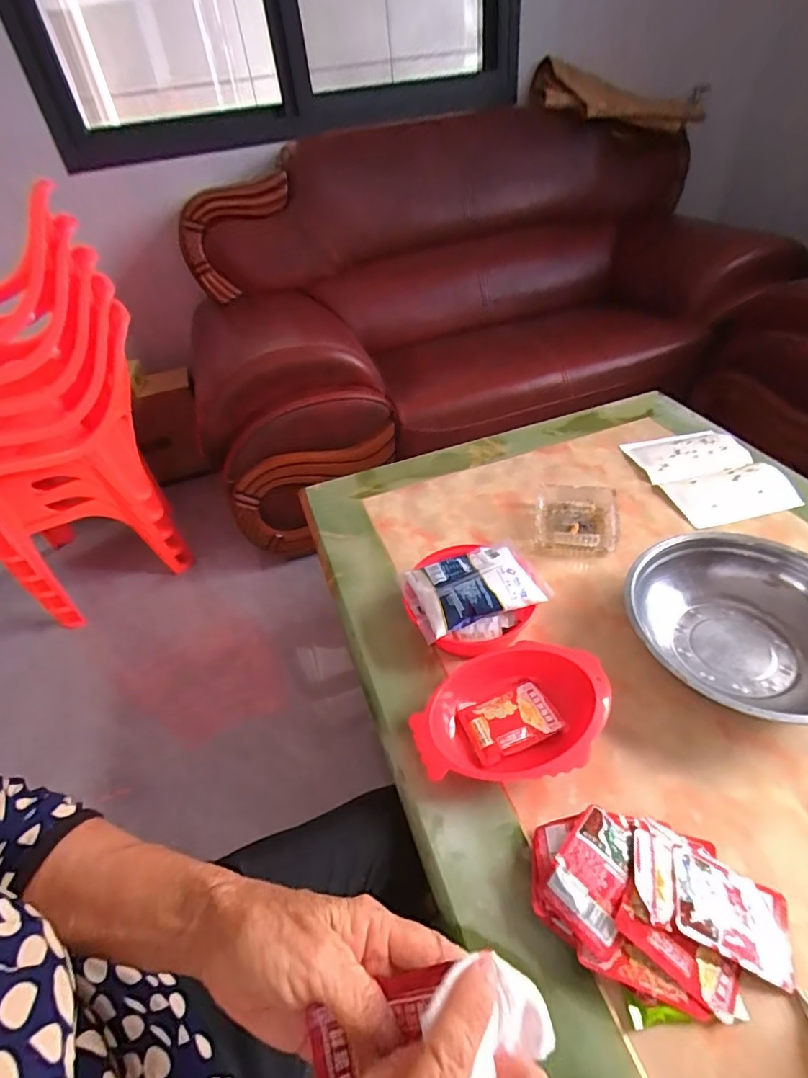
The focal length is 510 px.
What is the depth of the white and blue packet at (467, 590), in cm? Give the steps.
Edges: (403, 595), (549, 595)
Real size ≈ 18.6 cm
Size in pixels = 549 - 403 = 146 px
Depth = focal length · real size / size in pixels = 510 · 18.6 / 146 = 65.0 cm
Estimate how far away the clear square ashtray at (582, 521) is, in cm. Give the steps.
Edges: (536, 521), (618, 521)
Real size ≈ 12.7 cm
Size in pixels = 618 - 536 = 82 px
Depth = focal length · real size / size in pixels = 510 · 12.7 / 82 = 79.0 cm
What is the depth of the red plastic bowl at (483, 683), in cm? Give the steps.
Edges: (410, 717), (608, 717)
Real size ≈ 21.5 cm
Size in pixels = 608 - 410 = 198 px
Depth = focal length · real size / size in pixels = 510 · 21.5 / 198 = 55.4 cm
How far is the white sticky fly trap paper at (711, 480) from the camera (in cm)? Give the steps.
Edges: (620, 447), (803, 504)
Real size ≈ 32.3 cm
Size in pixels = √((803 - 620)² + (504 - 447)²) = 192 px
Depth = focal length · real size / size in pixels = 510 · 32.3 / 192 = 85.8 cm
